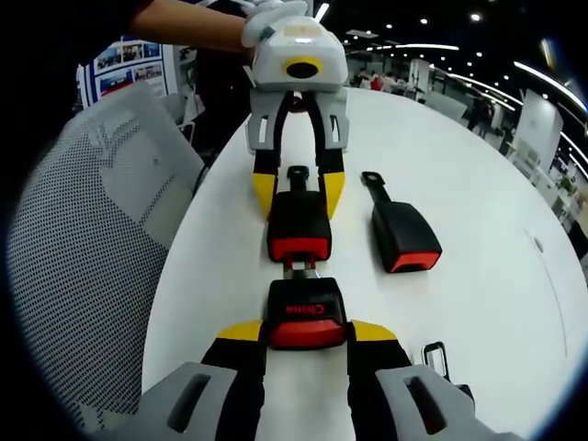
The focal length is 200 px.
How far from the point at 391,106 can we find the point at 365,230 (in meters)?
0.882

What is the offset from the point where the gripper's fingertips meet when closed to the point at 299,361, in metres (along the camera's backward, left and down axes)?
(0.015, 0.004, 0.029)

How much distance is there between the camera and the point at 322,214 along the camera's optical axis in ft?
0.539

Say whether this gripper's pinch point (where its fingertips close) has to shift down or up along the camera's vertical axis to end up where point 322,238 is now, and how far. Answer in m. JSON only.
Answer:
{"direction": "up", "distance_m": 0.054}

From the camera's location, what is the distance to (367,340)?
3.10 inches

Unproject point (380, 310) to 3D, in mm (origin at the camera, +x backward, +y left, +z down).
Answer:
(-133, -63, 64)

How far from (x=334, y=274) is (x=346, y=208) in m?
0.086

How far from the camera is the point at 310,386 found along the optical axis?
9.7 centimetres

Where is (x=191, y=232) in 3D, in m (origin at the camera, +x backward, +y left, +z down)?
(-0.190, 0.118, 0.005)

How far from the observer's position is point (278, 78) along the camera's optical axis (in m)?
0.120

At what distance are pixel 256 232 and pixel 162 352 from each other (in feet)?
0.477

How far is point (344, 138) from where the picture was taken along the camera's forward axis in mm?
168

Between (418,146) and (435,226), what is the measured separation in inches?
11.05

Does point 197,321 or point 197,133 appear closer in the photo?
point 197,321

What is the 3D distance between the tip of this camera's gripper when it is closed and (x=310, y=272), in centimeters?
3.6

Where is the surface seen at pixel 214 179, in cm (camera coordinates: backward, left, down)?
(-26.0, 12.5, -7.1)

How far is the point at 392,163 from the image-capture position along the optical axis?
0.970 ft

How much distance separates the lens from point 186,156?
0.794 feet

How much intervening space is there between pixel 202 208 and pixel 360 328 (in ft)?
0.695

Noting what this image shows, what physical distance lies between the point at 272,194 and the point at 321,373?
0.504 feet

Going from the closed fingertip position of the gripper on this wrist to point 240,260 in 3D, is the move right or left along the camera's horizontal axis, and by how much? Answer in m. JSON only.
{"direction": "left", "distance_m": 0.057}

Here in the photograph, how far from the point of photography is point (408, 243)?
0.140 m

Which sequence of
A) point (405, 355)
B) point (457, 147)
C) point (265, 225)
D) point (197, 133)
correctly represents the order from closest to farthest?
point (405, 355)
point (265, 225)
point (457, 147)
point (197, 133)

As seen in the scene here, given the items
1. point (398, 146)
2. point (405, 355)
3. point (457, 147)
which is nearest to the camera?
point (405, 355)

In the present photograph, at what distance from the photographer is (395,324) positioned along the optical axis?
4.90 inches

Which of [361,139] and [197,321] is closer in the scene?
[197,321]

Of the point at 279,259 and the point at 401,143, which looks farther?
the point at 401,143
